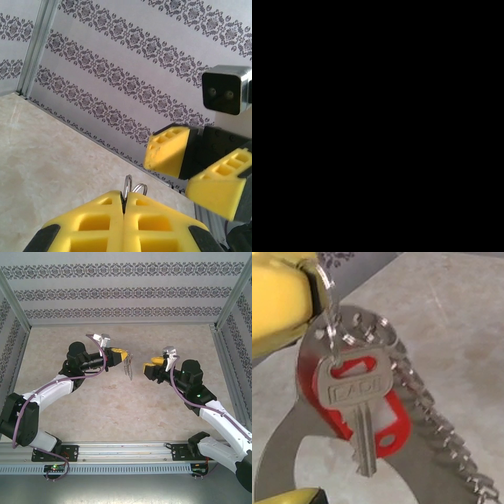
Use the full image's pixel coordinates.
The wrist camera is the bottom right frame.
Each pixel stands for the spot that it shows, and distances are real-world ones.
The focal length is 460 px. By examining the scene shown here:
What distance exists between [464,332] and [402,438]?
45.3 cm

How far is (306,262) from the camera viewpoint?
157mm

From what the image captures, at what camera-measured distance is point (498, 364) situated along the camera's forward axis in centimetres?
53.0

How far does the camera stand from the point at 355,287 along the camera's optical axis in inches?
35.23

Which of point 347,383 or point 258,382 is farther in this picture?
point 258,382

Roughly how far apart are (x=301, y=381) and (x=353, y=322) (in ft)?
0.081

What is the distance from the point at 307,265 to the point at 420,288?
2.017 feet

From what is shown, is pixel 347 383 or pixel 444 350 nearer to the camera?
pixel 347 383

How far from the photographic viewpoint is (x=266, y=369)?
76.0 cm

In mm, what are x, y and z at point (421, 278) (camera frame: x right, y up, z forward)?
(75, 171, 776)

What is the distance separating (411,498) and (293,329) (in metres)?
0.325

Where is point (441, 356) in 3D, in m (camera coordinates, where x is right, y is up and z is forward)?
(0.083, 0.028, 0.589)

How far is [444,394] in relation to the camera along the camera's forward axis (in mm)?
533

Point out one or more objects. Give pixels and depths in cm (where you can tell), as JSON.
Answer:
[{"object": "silver key", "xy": [356, 391], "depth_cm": 15.5}, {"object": "keyring", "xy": [452, 502]}]

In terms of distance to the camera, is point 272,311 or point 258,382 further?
point 258,382

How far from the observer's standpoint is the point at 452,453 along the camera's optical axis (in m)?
0.191

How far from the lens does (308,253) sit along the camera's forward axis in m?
0.168

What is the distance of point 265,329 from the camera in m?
0.152
